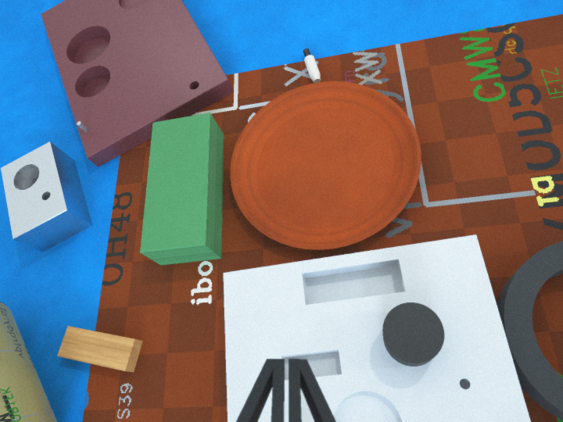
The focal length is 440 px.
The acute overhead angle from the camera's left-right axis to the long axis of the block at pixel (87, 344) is 11°.
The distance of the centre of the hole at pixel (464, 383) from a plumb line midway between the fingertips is 6 cm.
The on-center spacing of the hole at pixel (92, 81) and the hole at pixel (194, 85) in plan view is 11 cm.
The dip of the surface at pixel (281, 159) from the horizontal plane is 0°.
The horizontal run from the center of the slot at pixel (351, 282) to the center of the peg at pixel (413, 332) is 4 cm.
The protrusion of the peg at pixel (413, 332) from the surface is 2 cm.
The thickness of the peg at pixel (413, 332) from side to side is 3 cm.
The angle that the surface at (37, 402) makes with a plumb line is 2°.
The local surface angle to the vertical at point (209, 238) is 1°.
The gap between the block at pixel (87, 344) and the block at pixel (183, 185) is 6 cm.
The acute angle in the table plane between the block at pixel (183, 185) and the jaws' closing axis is 87°.
